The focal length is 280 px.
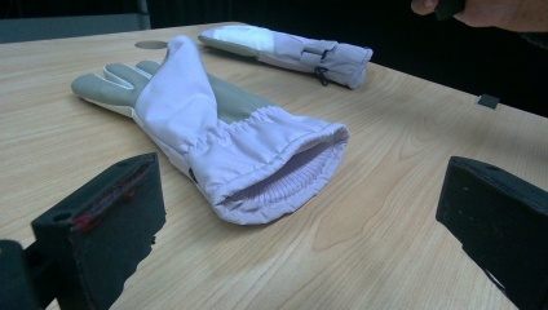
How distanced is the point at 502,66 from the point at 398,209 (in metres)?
0.346

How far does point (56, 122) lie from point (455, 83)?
1.670 ft

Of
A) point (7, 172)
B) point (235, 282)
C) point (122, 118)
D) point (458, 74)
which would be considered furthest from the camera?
point (458, 74)

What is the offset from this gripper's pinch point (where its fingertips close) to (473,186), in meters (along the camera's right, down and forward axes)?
(0.045, 0.001, -0.037)

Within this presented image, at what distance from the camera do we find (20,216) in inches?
5.98

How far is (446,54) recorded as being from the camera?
430 mm

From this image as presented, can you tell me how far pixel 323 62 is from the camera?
355 mm

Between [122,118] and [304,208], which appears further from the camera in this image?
[122,118]

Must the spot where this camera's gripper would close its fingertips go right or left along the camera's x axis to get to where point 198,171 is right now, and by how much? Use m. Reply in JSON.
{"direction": "left", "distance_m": 0.051}

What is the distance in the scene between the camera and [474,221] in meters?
0.076

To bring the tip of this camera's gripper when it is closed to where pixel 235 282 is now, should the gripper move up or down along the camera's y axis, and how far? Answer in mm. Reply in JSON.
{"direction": "down", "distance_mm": 54}

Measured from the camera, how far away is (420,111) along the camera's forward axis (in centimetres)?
32.2

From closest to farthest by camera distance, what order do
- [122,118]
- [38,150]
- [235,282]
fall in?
[235,282] → [38,150] → [122,118]

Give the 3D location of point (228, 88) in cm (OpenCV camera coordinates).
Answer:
(-4.0, -5.8, 24.3)

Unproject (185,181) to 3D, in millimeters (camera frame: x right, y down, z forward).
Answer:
(-60, 18, 189)

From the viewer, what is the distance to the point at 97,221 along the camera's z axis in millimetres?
59

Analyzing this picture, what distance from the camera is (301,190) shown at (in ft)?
0.599

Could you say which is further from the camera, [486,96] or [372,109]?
[486,96]

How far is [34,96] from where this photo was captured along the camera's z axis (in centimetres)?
26.1

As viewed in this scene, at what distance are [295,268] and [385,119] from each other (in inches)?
8.31

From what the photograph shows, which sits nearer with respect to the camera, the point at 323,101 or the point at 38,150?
the point at 38,150

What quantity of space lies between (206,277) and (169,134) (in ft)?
0.303

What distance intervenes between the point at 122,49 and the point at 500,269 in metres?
0.462

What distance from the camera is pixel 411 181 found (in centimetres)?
21.6

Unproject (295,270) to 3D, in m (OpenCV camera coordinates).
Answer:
(0.011, 0.059, 0.143)

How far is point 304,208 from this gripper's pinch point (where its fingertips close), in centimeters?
7.2
